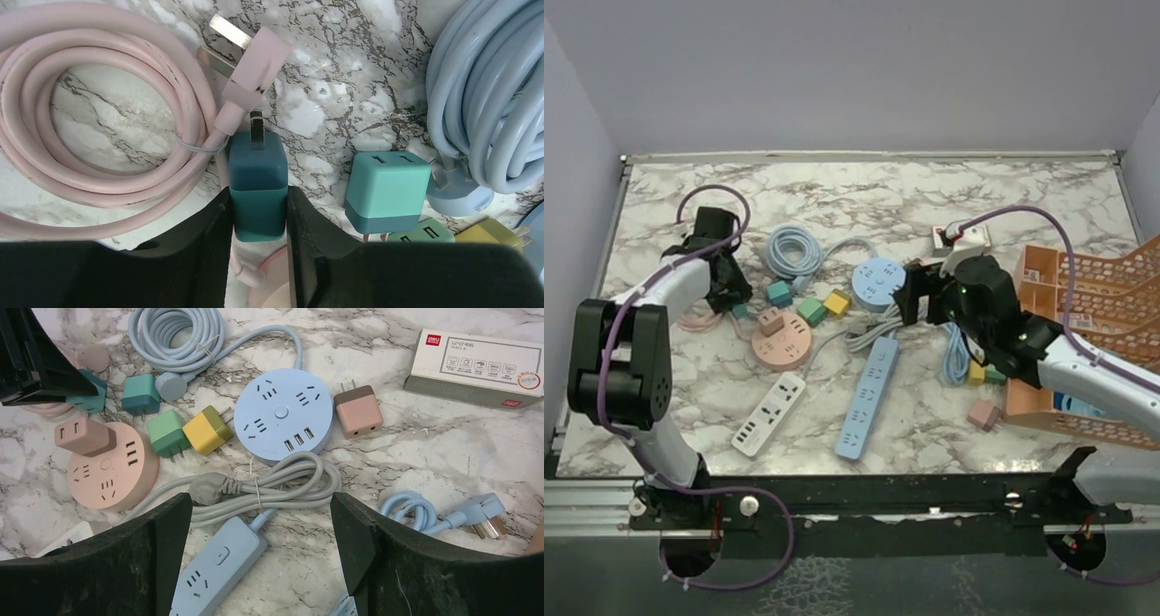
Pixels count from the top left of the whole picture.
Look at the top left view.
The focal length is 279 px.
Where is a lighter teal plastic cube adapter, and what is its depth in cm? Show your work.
Position in the image: (386, 188)
Edge pixels: (378, 233), (394, 151)
Size in the image = √((394 − 378)² + (233 − 151)²) = 84 px
Actual size ≈ 5.0 cm
Distance = focal length × actual size ÷ size in the image = 279 × 5.0 ÷ 84 = 16.6 cm
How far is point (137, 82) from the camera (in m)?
0.14
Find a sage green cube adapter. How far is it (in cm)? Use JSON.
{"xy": [426, 229], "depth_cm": 20.0}
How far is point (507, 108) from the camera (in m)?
0.11
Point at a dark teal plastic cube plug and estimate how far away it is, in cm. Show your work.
Position in the image: (258, 183)
Edge pixels: (257, 144), (260, 242)
Size in the image = √((260 − 257)² + (242 − 144)²) = 98 px
Actual size ≈ 4.7 cm
Distance = focal length × actual size ÷ size in the image = 279 × 4.7 ÷ 98 = 13.4 cm
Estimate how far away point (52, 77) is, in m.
0.13
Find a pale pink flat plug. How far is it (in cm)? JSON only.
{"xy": [256, 61], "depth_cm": 11.5}
